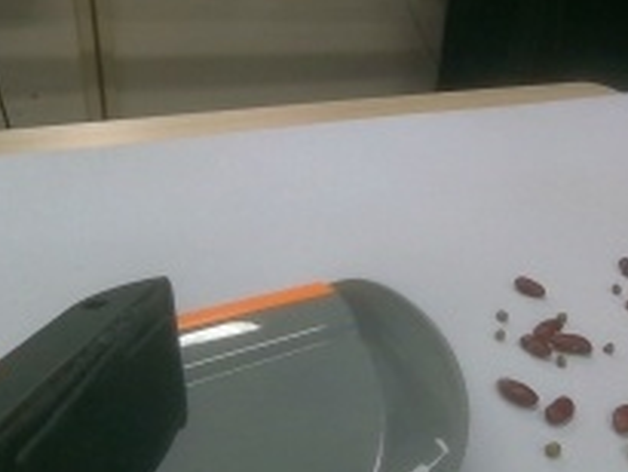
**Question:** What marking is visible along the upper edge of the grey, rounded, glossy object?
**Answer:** An orange stripe

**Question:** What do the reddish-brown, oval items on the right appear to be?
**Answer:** Dried beans

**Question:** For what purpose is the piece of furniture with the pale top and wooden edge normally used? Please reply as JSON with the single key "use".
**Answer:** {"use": "supporting objects at a convenient height"}

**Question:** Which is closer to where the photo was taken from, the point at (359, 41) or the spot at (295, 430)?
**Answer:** the spot at (295, 430)

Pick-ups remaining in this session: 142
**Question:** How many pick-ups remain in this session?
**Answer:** There are 142 pick-ups remaining in this session.

